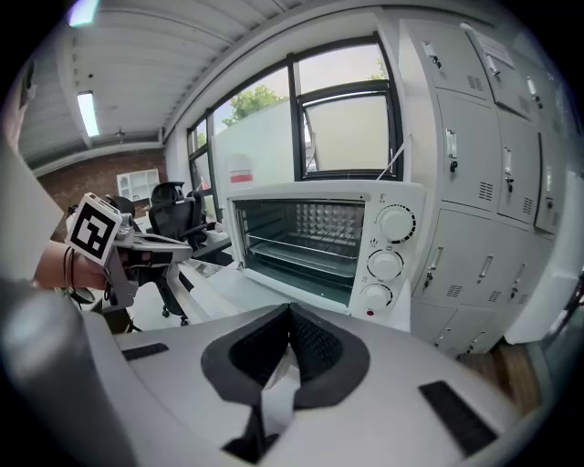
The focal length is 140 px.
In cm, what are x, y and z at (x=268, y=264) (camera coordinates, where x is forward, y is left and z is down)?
(43.1, 7.2, 9.1)

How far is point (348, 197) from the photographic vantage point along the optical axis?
18.9 cm

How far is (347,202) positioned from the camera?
203 mm

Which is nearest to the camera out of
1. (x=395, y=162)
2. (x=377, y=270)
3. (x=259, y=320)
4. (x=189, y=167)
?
(x=259, y=320)

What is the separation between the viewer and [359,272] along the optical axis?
0.208 m

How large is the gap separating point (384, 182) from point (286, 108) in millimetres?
1646

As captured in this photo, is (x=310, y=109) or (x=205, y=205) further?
(x=205, y=205)

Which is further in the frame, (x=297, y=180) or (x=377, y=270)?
(x=297, y=180)

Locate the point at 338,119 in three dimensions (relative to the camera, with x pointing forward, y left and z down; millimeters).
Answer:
(1023, -436, -1099)

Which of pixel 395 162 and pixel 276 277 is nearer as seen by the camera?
pixel 276 277

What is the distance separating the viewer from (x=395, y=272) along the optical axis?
0.159 meters

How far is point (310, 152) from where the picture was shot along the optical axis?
1.270m

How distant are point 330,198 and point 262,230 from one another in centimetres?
29.7

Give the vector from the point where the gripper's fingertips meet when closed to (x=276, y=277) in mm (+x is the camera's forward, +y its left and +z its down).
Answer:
(262, 32, 60)

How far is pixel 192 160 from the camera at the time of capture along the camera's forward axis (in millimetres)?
2334

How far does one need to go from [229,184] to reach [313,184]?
3.695 ft

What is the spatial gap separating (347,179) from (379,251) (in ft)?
3.703

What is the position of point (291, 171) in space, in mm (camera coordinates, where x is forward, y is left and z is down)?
(1383, -2, -686)

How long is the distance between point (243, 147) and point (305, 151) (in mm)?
921

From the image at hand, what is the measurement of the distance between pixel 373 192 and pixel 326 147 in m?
1.344

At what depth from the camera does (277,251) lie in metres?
0.398

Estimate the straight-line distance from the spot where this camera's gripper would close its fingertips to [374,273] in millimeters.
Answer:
148

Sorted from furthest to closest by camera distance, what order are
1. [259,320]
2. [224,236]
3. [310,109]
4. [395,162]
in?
[224,236] > [310,109] > [395,162] > [259,320]

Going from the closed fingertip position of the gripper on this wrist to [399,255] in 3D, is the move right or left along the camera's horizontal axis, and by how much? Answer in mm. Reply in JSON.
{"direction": "right", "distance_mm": 157}

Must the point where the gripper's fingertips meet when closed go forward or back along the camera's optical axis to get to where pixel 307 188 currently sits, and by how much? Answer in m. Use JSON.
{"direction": "forward", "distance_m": 0.105}

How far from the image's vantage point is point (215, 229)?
7.464 feet

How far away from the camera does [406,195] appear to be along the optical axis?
139 mm
